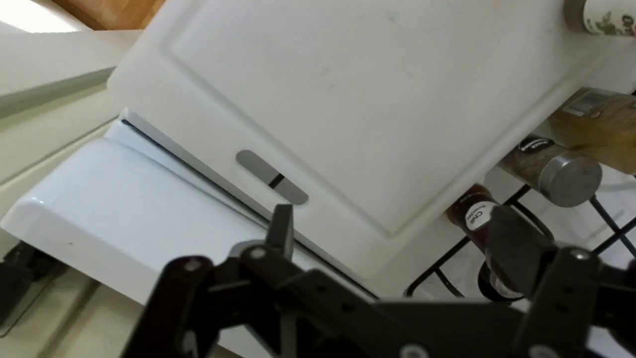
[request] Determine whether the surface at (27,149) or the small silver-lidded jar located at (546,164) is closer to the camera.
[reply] the small silver-lidded jar located at (546,164)
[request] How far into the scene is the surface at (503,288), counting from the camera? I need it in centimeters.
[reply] 45.9 centimeters
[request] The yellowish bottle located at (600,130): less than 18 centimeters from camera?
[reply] no
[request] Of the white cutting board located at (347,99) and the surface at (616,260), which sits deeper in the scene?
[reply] the surface at (616,260)
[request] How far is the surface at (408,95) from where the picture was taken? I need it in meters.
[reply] 0.295 meters
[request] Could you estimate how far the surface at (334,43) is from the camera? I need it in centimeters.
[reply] 27.3 centimeters
